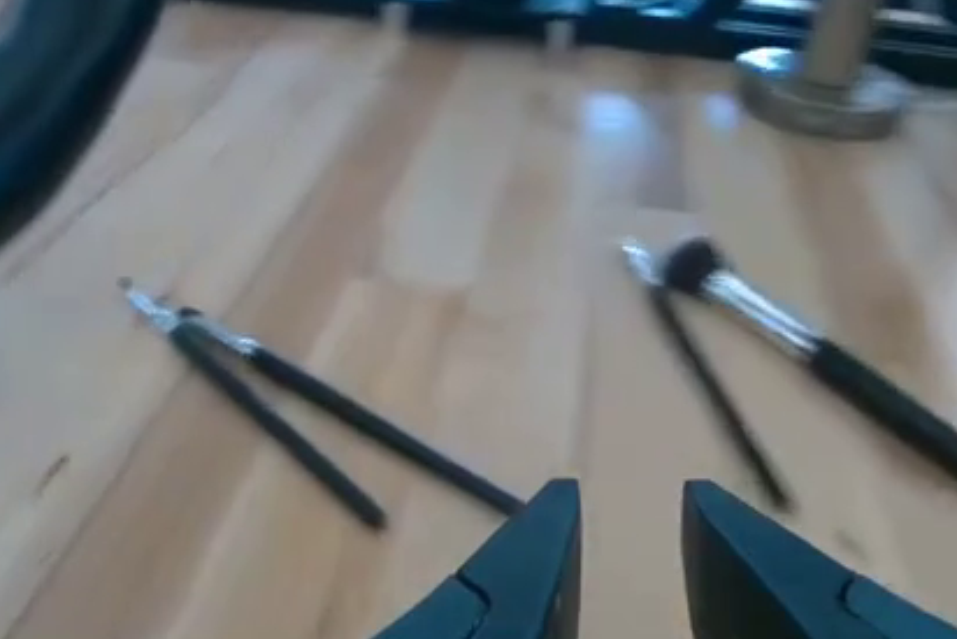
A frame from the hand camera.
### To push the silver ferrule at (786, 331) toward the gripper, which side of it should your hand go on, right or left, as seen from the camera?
right

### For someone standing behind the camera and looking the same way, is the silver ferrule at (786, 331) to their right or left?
right

